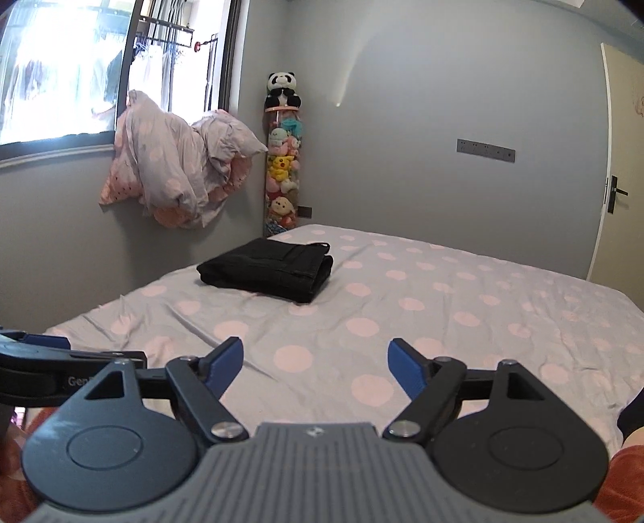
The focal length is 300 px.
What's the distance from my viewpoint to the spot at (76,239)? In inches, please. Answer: ~42.8 inches
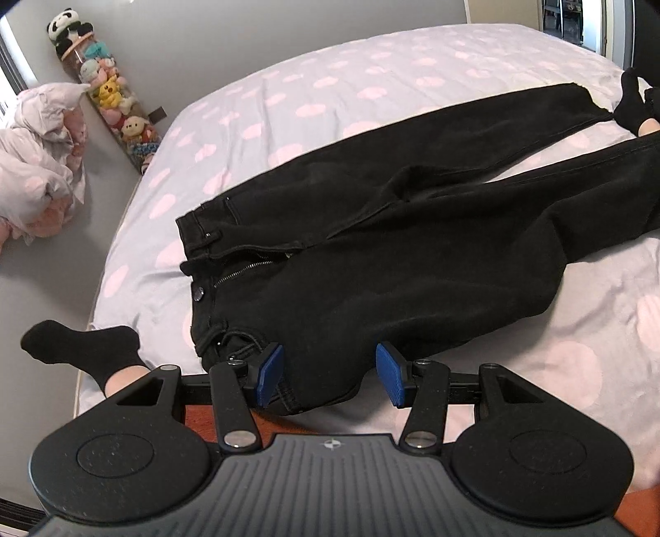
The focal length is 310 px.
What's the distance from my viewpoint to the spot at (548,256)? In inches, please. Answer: ~10.0 inches
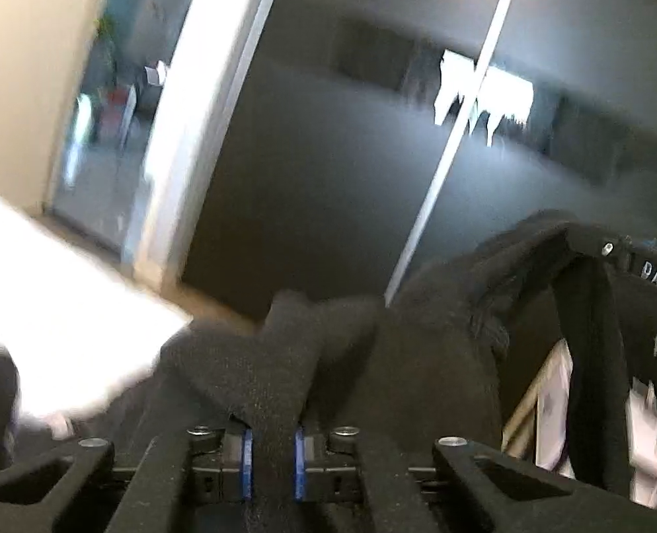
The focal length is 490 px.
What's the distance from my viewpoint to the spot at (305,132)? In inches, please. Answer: ~66.9 inches
